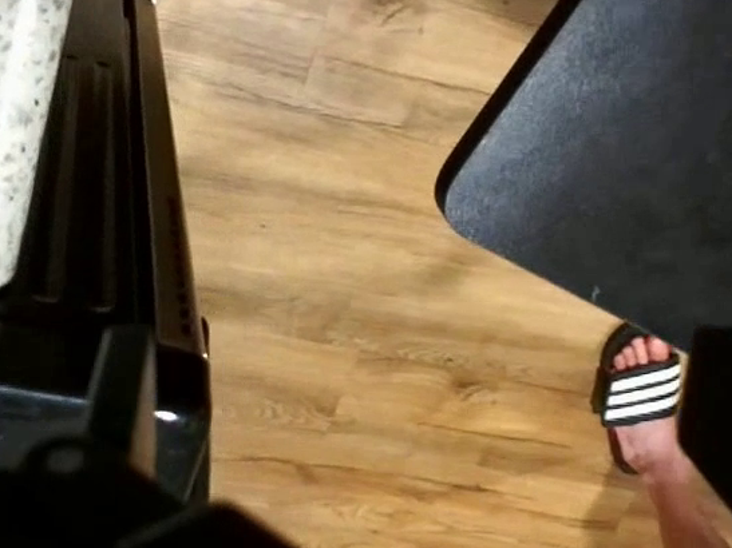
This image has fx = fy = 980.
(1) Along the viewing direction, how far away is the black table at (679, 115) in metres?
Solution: Around 0.42 metres.
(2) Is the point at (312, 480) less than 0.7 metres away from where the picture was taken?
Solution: No.
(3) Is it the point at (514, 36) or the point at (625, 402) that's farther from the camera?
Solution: The point at (625, 402).
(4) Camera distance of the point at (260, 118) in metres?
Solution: Around 1.30 metres.
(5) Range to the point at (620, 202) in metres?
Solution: Around 0.44 metres.
